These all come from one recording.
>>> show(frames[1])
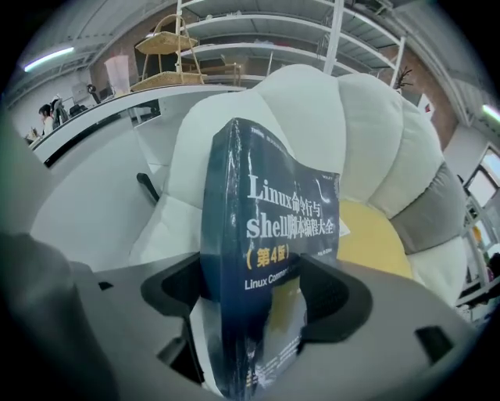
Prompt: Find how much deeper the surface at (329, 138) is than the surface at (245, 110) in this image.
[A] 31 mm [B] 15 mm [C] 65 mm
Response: C

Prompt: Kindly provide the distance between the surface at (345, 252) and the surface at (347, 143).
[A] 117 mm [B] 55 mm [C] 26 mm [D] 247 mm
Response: D

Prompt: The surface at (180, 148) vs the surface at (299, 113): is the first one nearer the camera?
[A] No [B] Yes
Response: B

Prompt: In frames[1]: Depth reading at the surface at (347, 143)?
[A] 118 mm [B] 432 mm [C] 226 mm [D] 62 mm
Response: C

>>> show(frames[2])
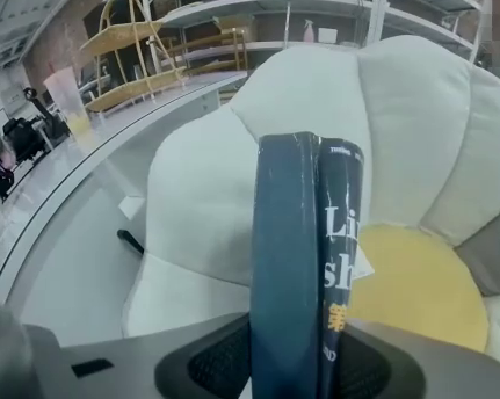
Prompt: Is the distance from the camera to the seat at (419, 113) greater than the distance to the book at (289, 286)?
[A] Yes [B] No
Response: A

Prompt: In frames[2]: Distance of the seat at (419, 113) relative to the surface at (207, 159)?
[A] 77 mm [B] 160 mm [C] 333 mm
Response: C

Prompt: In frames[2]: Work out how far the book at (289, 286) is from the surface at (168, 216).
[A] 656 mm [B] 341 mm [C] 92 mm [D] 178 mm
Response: D

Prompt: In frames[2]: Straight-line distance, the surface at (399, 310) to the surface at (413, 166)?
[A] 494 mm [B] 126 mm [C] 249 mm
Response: C

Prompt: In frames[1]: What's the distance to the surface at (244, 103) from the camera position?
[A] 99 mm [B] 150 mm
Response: B

